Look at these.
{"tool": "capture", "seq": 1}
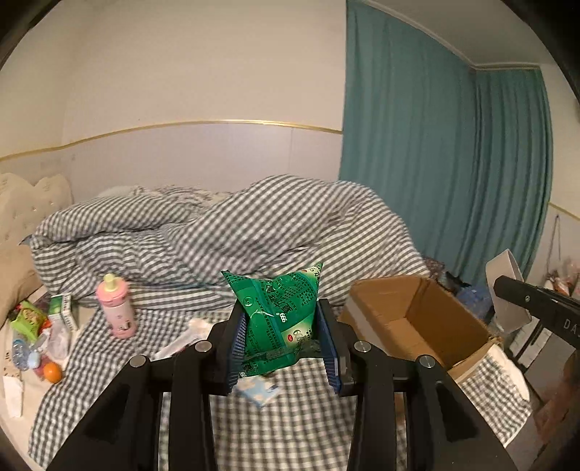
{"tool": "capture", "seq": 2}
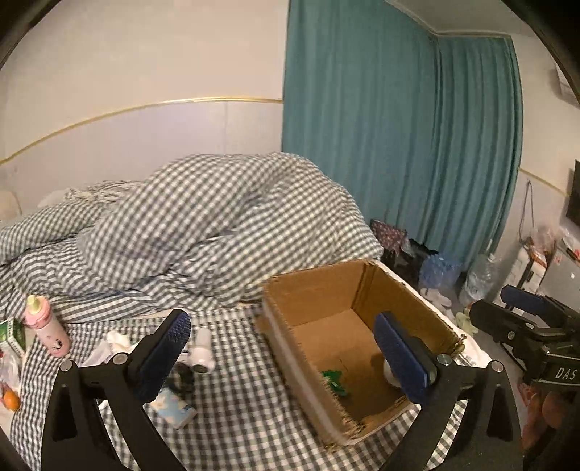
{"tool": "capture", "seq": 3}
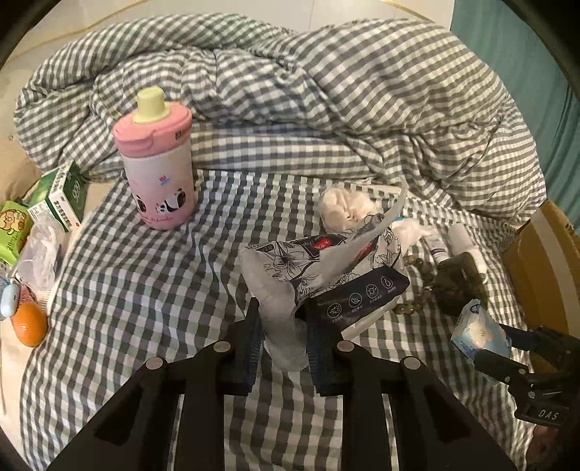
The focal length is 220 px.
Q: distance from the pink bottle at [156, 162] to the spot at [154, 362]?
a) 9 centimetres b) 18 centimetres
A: b) 18 centimetres
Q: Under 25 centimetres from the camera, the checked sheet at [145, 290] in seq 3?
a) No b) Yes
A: b) Yes
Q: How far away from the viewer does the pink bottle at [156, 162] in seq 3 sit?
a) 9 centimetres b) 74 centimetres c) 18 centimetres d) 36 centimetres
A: c) 18 centimetres
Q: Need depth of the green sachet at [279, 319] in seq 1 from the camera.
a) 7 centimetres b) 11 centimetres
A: b) 11 centimetres
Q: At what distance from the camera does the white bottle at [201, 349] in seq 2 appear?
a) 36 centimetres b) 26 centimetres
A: a) 36 centimetres
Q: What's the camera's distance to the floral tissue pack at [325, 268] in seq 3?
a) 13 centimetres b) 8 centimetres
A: a) 13 centimetres
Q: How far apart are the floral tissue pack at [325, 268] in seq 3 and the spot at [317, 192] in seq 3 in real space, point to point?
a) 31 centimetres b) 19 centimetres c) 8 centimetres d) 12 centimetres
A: b) 19 centimetres
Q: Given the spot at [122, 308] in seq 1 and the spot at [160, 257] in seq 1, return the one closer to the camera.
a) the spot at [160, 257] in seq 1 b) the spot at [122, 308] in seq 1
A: b) the spot at [122, 308] in seq 1
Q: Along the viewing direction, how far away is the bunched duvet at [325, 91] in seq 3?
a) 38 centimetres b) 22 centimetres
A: b) 22 centimetres
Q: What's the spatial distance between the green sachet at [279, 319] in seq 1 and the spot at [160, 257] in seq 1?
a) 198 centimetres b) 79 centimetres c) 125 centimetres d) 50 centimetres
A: d) 50 centimetres
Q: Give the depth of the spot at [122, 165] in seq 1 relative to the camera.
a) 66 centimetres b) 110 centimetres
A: b) 110 centimetres
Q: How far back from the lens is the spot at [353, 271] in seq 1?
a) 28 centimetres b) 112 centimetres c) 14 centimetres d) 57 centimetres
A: d) 57 centimetres
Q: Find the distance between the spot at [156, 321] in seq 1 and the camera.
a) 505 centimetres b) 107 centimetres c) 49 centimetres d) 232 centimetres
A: c) 49 centimetres
